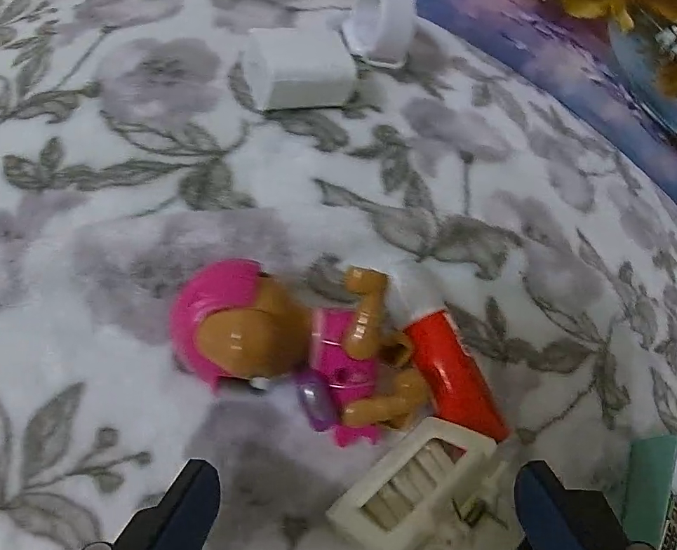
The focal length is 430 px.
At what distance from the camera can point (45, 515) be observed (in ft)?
0.322

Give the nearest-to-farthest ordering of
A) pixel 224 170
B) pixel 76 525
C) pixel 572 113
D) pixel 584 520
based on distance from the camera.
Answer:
pixel 584 520
pixel 76 525
pixel 224 170
pixel 572 113

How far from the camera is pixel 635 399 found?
0.187 meters

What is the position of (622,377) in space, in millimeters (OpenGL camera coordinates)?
(152, -49, -189)

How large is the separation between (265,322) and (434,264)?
0.302ft

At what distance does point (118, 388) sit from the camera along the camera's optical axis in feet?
0.406

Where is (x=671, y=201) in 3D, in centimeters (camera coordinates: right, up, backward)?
(29.0, 8.0, -29.6)

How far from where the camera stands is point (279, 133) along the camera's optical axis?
185 mm

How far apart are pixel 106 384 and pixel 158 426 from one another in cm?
2.3

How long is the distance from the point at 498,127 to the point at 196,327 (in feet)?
0.689

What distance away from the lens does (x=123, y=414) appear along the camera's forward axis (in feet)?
0.397

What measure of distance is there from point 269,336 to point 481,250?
0.109 meters

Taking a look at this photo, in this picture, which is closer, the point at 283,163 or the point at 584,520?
the point at 584,520

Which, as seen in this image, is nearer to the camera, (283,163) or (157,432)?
(157,432)

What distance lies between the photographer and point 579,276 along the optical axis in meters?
0.198

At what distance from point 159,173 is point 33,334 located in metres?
0.078

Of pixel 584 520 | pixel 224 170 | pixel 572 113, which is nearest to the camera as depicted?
pixel 584 520

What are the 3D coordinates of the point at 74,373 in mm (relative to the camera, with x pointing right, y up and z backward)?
(-88, -29, -121)

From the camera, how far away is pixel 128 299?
0.447 ft

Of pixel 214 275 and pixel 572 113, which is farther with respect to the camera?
pixel 572 113

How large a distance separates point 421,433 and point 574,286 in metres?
0.125

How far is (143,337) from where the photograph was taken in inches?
5.24

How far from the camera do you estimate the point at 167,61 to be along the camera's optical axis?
0.187 metres
